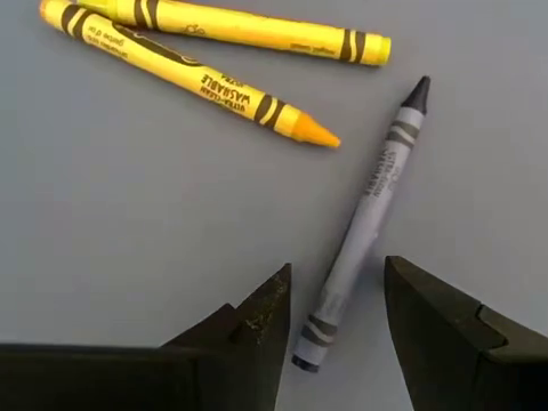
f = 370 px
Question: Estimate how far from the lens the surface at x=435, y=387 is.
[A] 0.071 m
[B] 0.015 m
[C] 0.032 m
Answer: A

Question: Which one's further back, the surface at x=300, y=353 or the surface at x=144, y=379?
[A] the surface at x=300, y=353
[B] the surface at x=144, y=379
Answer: A

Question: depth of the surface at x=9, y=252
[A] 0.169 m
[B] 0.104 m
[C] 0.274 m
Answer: B

